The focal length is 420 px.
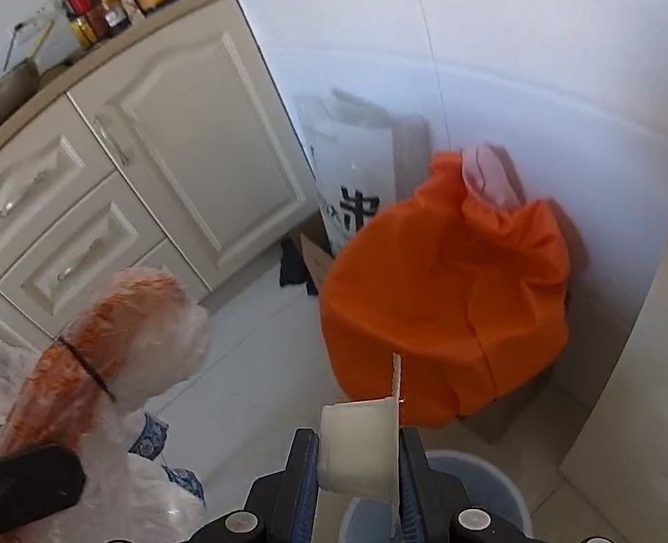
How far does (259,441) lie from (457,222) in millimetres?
654

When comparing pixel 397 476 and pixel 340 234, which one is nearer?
pixel 397 476

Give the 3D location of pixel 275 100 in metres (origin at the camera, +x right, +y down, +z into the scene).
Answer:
(-0.145, -0.425, 0.974)

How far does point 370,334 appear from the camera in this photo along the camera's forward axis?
52.5 cm

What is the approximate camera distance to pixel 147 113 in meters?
0.804

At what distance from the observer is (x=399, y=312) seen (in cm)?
54.2

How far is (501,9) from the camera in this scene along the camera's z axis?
36.3 cm

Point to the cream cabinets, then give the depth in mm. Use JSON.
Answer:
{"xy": [104, 186], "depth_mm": 820}

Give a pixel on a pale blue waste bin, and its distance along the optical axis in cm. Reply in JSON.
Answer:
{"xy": [498, 485], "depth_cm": 46.2}

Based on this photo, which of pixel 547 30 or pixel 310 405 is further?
pixel 310 405

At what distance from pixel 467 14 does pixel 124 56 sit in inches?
26.28

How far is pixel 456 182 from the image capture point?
1.753 ft

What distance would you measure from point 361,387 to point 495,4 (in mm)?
515

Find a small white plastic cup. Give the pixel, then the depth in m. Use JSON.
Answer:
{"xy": [359, 448], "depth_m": 0.108}

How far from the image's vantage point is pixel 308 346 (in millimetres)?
1016

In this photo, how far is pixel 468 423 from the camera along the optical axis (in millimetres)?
759

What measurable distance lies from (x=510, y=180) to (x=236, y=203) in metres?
0.716

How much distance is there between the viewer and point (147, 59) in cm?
74.1

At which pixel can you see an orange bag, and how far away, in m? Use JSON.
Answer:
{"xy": [450, 295], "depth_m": 0.549}

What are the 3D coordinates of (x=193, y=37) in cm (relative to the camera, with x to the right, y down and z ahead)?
(-30.2, -51.7, 77.2)

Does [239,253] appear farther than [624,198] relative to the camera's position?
Yes
